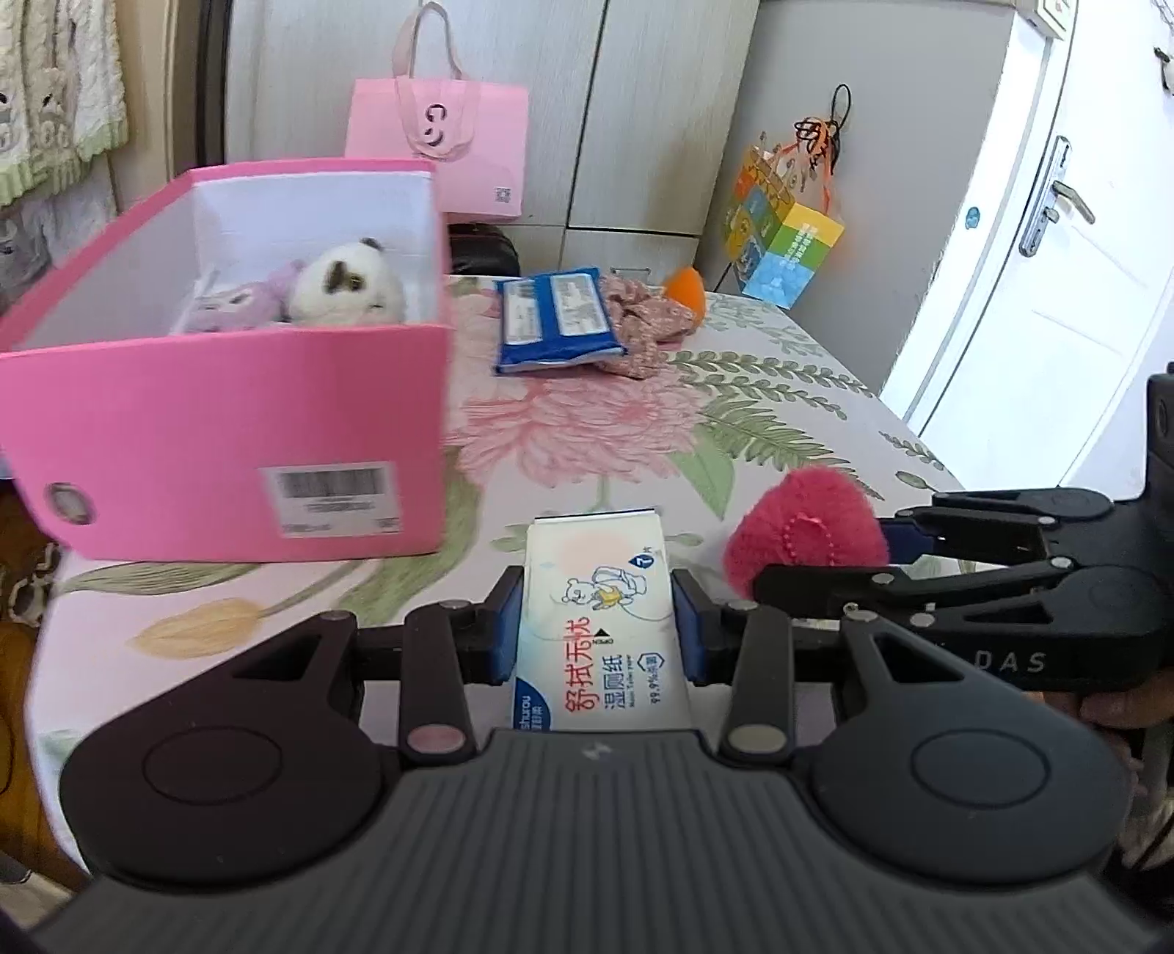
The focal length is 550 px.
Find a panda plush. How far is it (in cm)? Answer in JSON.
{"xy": [345, 290], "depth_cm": 27.8}
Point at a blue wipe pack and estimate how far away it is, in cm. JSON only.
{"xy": [555, 318], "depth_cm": 36.9}
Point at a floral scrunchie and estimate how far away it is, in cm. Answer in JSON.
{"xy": [645, 331], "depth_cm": 38.4}
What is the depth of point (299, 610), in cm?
19.0
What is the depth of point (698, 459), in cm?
31.9
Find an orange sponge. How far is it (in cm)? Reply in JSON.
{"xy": [686, 285], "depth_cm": 42.8}
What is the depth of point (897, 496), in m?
0.33
